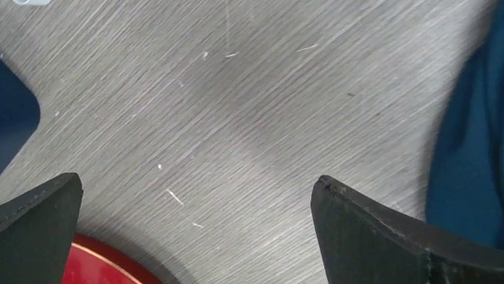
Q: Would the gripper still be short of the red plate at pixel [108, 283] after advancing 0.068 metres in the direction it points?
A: No.
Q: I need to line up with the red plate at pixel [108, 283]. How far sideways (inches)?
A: 2.8 inches to the left.
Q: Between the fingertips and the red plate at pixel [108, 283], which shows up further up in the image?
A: The fingertips.
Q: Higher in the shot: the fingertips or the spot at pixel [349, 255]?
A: The fingertips.
